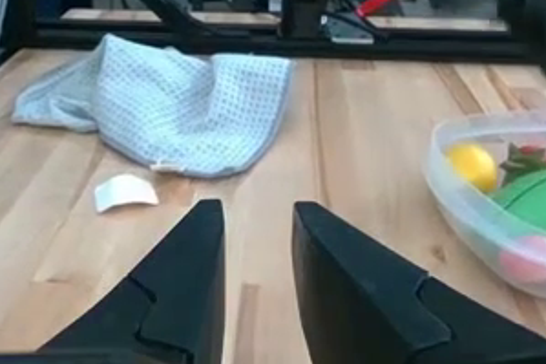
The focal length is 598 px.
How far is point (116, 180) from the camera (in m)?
0.468
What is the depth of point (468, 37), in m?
0.737
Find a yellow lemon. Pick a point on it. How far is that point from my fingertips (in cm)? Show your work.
Where the fingertips would meet: pixel (273, 227), depth ≈ 10.9 cm
Yellow lemon: pixel (474, 163), depth ≈ 41.1 cm
Ahead = object depth − fingertip depth = 41.1 − 10.9 = 30.2 cm
Right of the fingertips ≈ 16.8 cm
Down from the fingertips ≈ 0.8 cm
Straight-line distance = √(ahead² + right² + down²) = √(30.2² + 16.8² + 0.8²) = 34.6 cm
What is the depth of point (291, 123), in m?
0.566
